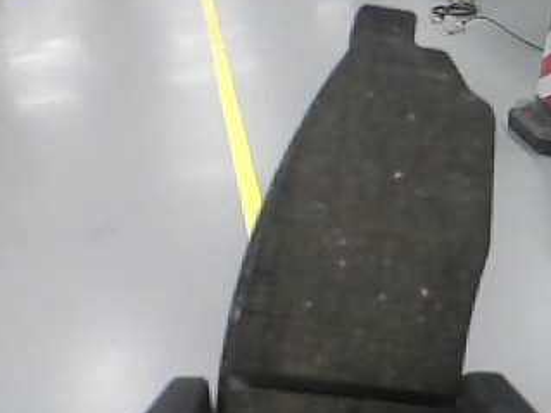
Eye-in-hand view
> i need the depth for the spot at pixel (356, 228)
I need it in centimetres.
Measured from the camera, the spot at pixel (356, 228) is 13.5 cm away.
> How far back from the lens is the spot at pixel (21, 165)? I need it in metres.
The distance between the lens and the spot at pixel (21, 165) is 2.771 m.
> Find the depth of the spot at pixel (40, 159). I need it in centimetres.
The camera is separated from the spot at pixel (40, 159) by 278.0 cm.
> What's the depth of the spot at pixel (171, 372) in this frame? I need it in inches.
Looking through the camera, the spot at pixel (171, 372) is about 68.3 in away.
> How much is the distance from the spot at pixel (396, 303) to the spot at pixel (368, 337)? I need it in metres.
The spot at pixel (396, 303) and the spot at pixel (368, 337) sit about 0.008 m from each other.
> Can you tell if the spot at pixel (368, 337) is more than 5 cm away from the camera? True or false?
true
